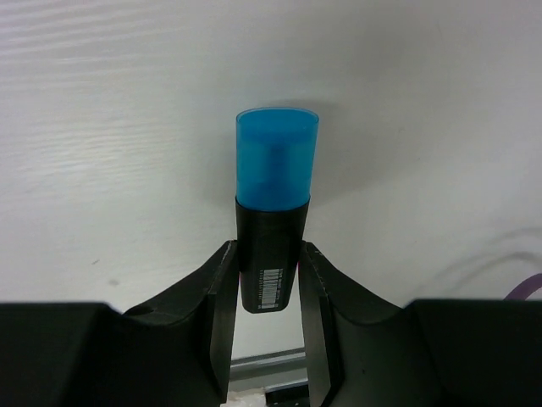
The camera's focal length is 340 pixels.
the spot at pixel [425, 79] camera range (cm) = 13
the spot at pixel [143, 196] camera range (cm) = 14
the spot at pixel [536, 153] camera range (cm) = 16
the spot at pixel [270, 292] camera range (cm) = 15
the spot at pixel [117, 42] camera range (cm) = 11
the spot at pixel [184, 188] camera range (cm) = 14
